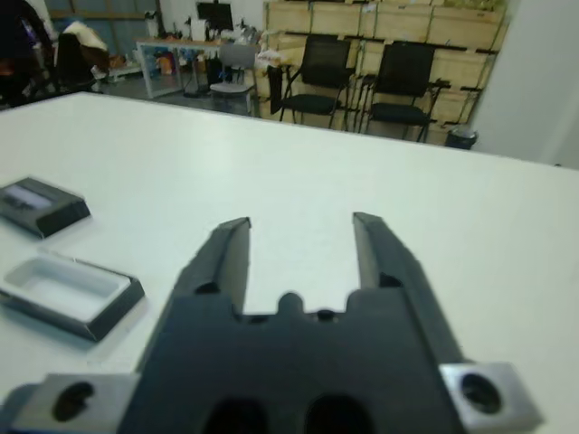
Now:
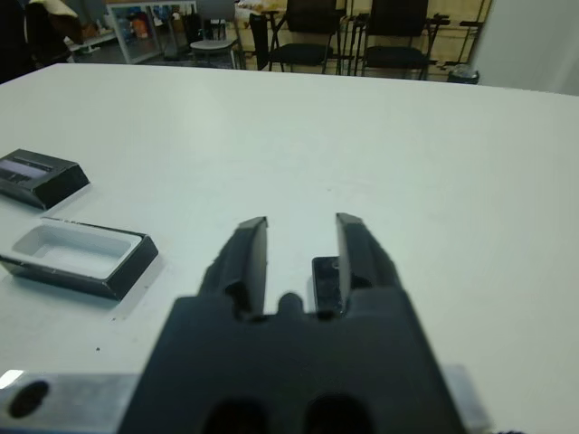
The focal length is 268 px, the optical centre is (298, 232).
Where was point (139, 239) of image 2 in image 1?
[128, 280]
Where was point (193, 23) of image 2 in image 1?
[215, 66]
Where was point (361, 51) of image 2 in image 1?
[367, 106]
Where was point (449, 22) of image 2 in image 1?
[450, 86]
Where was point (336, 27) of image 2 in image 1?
[345, 83]
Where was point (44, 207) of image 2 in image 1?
[42, 236]
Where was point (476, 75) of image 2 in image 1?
[474, 135]
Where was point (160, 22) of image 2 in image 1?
[185, 62]
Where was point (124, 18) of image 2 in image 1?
[151, 55]
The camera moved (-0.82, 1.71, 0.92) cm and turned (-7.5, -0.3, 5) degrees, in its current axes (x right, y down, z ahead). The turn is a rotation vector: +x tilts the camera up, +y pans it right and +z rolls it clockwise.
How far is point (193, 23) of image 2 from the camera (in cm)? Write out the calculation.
In image 1: (215, 66)
Lens distortion: small
Without the rotation = (215, 66) rotated by (7.5, 0.3, -5) degrees = (192, 22)
Shift in x = 192 - 193 = -1 px, too small to triangulate
Depth ~ 356.4 cm
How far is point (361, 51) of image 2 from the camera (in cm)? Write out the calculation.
In image 1: (367, 106)
Lens distortion: small
Without the rotation = (367, 106) rotated by (7.5, 0.3, -5) degrees = (360, 54)
Shift in y = 54 - 51 = 3 px, too small to triangulate
Depth ~ 233.5 cm
